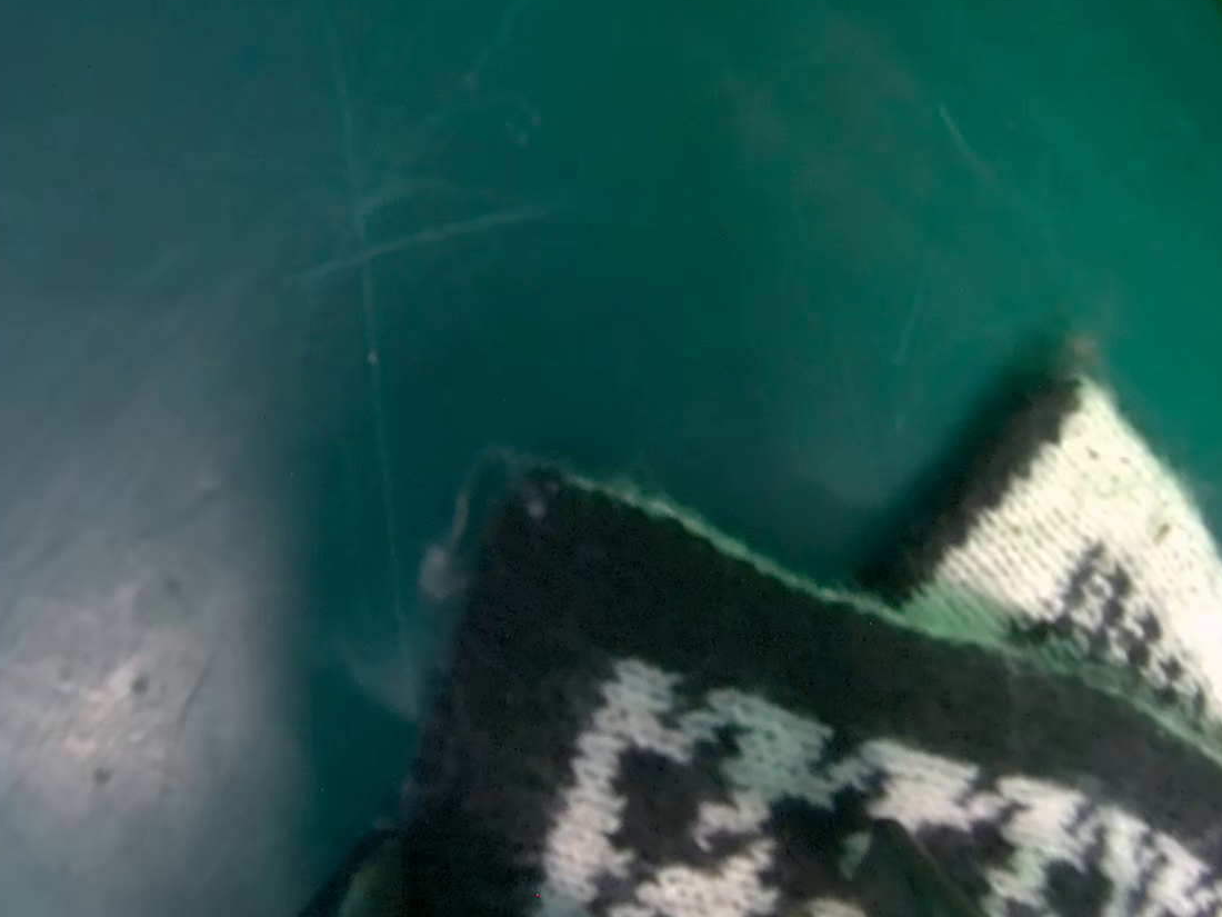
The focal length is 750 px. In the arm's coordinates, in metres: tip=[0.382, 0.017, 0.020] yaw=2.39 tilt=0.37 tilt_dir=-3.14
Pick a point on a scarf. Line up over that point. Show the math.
Scarf: at (733, 787)
Going straight down, the gripper lands at: (638, 810)
Error right in the picture ≈ 0.010 m
Error up in the picture ≈ 0.007 m
Picture right, in the arm's axes = (cos(yaw), sin(yaw)) = (cos(2.39), sin(2.39)) = (-0.731, 0.683)
Picture up, in the arm's axes = (-sin(yaw), cos(yaw)) = (-0.683, -0.731)
Move = error right × picture right + error up × picture up = 0.010 × (-0.731, 0.683) + 0.007 × (-0.683, -0.731) = (-0.012, 0.002) m
New position = tip + move = (0.382, 0.017) + (-0.012, 0.002) = (0.370, 0.019) m
Distance to move = √((-0.012)² + 0.002²) = 0.012 m
Lined up before the move (within 0.02 m)? 0.012 < 0.02, so yes
